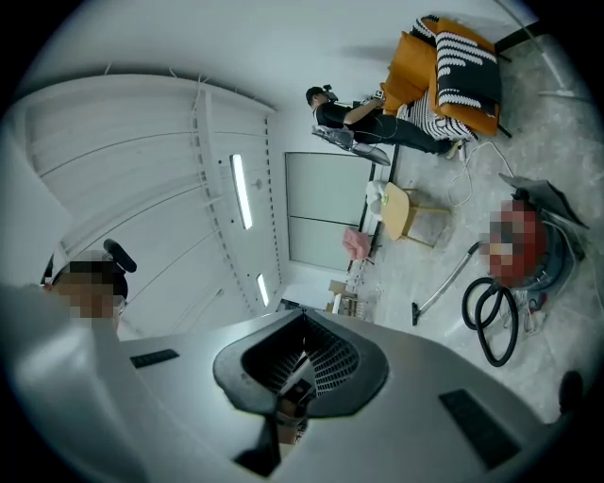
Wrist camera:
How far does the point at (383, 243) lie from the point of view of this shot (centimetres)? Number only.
291.6
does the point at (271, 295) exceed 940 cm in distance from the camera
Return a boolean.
False
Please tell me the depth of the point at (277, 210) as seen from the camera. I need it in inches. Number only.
156.7
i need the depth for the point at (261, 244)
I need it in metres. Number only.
3.699
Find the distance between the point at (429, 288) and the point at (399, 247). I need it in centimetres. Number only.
104.6
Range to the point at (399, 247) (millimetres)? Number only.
2051
